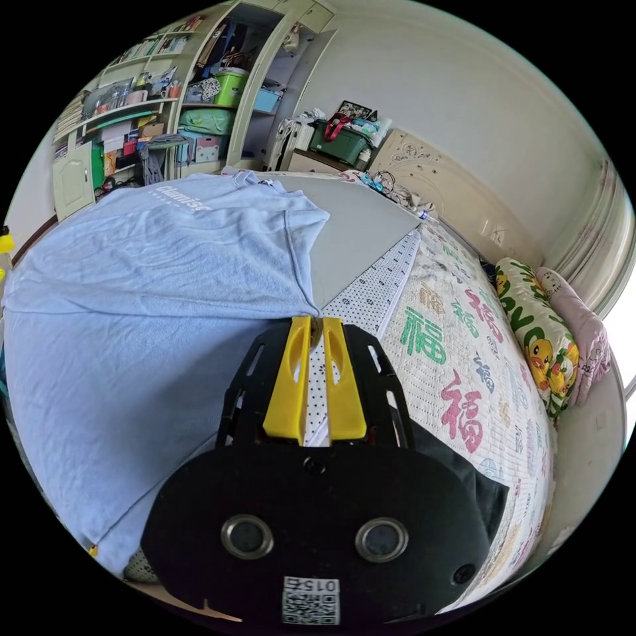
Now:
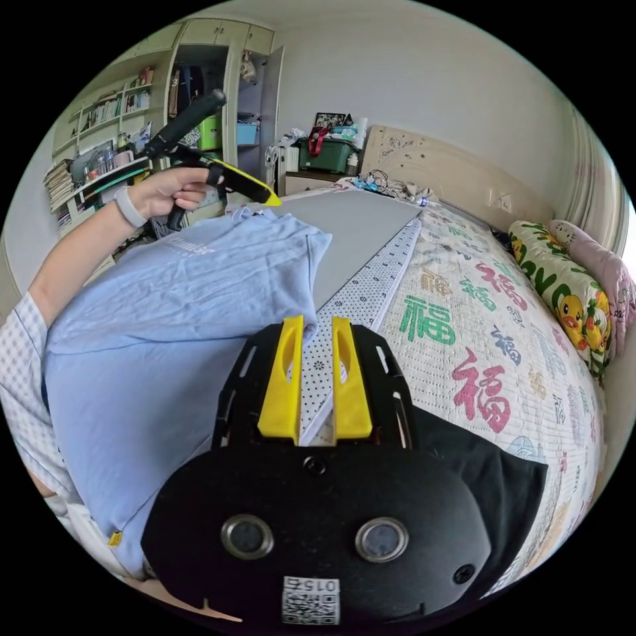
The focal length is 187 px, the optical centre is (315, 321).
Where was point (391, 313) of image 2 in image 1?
[393, 322]
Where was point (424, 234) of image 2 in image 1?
[422, 247]
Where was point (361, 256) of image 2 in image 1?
[368, 255]
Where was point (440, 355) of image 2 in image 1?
[433, 373]
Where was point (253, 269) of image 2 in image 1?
[252, 240]
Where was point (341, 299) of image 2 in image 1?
[348, 297]
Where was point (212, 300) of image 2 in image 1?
[204, 267]
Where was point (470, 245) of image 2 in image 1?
[460, 269]
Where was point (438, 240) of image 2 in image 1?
[434, 256]
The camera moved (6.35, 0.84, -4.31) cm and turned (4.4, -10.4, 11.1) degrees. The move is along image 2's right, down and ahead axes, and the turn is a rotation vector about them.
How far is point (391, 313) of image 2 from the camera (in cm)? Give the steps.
In image 1: (393, 322)
Lens distortion: small
Without the rotation = (393, 322) rotated by (-4.4, 10.4, -11.1) degrees = (436, 317)
Disparity in x = 436 − 391 = 45 px
Pixels from centre = 436 − 315 = 121 px
Depth = (focal length × move right − pixels from centre × move ahead) / disparity = (187 × 6.35 − 121 × (-4.31)) / 45 = (1187.45 − (-521.51)) / 45 = 1708.96 / 45 = 38.0 cm
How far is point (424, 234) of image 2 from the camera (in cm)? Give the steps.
In image 1: (422, 247)
Lens distortion: too large to triangulate
Depth by eye ≈ 77.6 cm
